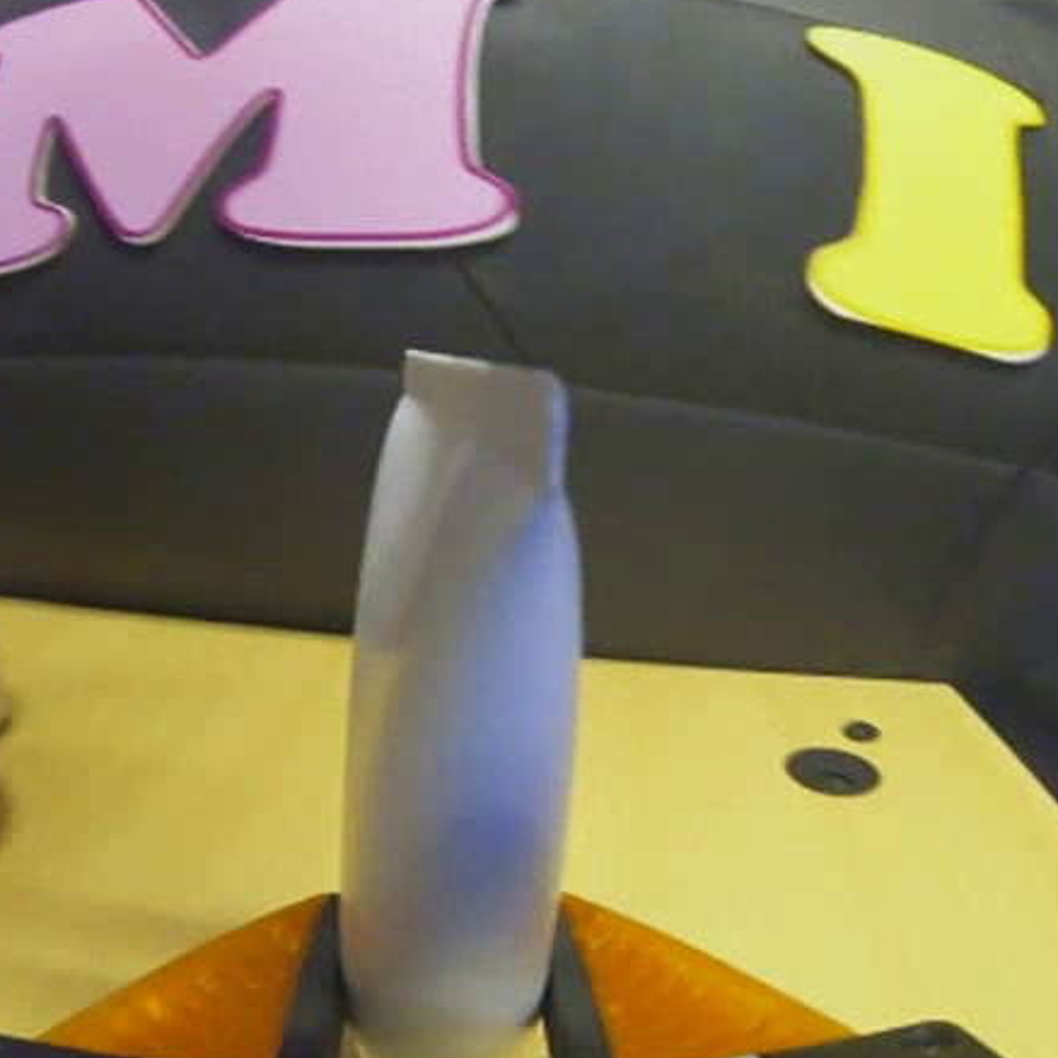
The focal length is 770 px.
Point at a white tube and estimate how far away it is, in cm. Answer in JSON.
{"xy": [464, 617], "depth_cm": 8.8}
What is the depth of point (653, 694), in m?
0.450
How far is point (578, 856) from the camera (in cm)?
31.7
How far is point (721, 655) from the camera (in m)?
0.474
